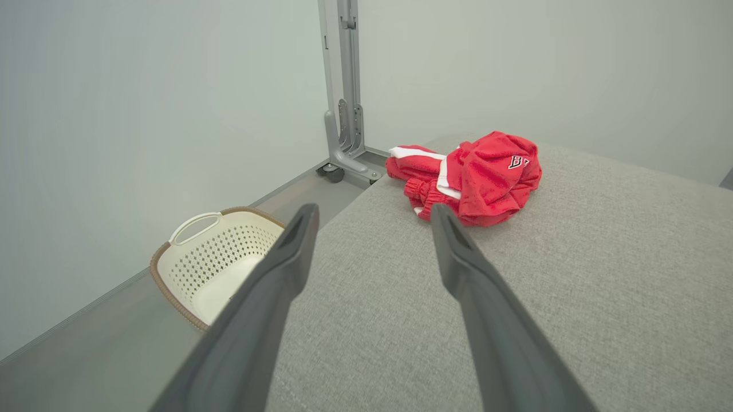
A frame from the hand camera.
1. Tell me the distance from the viewpoint to the grey metal post at pixel (346, 86). A rough figure will do.
0.95 m
2. Tell me the distance from the camera to the point at (139, 103). A rough figure will do.
0.51 m
3. The point at (377, 302) vs the point at (482, 301): is the first one farther from the camera? Return a boolean.
true
4. Please verify whether the lens is less than 0.4 m from the point at (333, 353). Return a boolean.
true
5. Please compute the straight-line distance between the point at (443, 316) and the point at (333, 353). A rough figure will do.
0.09 m
6. Guess how far the point at (665, 261) is from the lens. A rough figure will do.
0.24 m
7. Which is further off, the point at (443, 316) or the point at (326, 175)?
the point at (326, 175)
8. Distance of the point at (482, 301) relative to the grey metal post at pixel (346, 86)? A rough figure will do.
0.97 m
